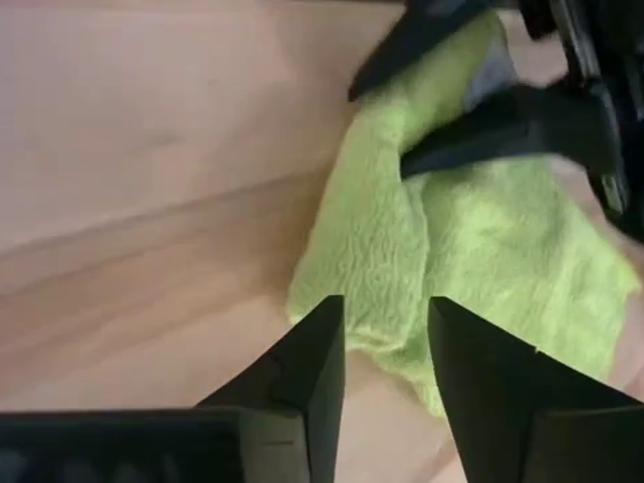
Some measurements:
The photo places the spot at [19, 353] at a depth of 103 millimetres.
The photo places the spot at [36, 384] at a depth of 104 millimetres.
The photo places the spot at [273, 211] at a depth of 141 millimetres.
The photo places the spot at [254, 122] at a depth of 142 millimetres.
The photo places the spot at [293, 152] at a depth of 148 millimetres.
The photo places the spot at [86, 330] at a depth of 110 millimetres.
The depth of the spot at [120, 122] is 121 millimetres.
